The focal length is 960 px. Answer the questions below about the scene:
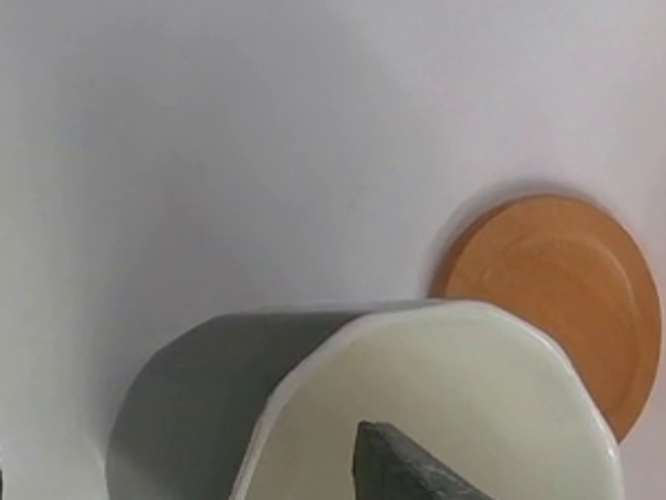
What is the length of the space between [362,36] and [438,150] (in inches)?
1.65

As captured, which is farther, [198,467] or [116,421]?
[116,421]

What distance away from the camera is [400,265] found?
0.298m

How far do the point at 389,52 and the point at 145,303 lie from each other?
108 mm

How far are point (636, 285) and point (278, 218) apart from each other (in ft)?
0.422

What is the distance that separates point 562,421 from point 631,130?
17.8 centimetres

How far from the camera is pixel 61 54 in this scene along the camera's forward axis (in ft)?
0.827

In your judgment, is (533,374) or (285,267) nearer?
(533,374)

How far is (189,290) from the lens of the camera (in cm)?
26.5

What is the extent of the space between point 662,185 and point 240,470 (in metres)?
0.240

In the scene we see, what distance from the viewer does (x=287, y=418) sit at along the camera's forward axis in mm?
220

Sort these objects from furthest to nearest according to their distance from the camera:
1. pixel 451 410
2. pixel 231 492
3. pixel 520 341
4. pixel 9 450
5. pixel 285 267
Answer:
1. pixel 285 267
2. pixel 9 450
3. pixel 451 410
4. pixel 520 341
5. pixel 231 492

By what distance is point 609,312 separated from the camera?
1.076 feet

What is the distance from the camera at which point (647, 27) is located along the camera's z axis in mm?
349

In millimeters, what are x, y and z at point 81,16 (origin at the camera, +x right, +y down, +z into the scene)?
(-68, -63, 255)

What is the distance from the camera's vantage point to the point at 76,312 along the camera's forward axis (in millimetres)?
249

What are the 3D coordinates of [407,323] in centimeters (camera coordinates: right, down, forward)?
(1.2, 1.3, 17.0)

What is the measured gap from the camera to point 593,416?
186mm

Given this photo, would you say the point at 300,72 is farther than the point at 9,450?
Yes

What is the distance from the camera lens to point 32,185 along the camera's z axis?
246 mm

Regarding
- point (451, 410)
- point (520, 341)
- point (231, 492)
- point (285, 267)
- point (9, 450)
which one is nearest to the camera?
point (231, 492)

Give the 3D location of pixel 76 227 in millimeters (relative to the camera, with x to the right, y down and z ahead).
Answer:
(-69, -6, 251)

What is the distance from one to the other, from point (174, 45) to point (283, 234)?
6.1 centimetres
